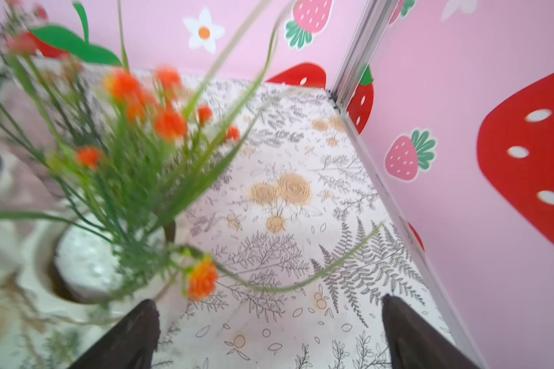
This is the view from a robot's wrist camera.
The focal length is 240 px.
- gripper pushed 0.06 m where it points... still short of the pot at (40, 280)? Yes or no?
- No.
- does the tool need to go right to center on the pot at (40, 280)
Yes or no?
- No.
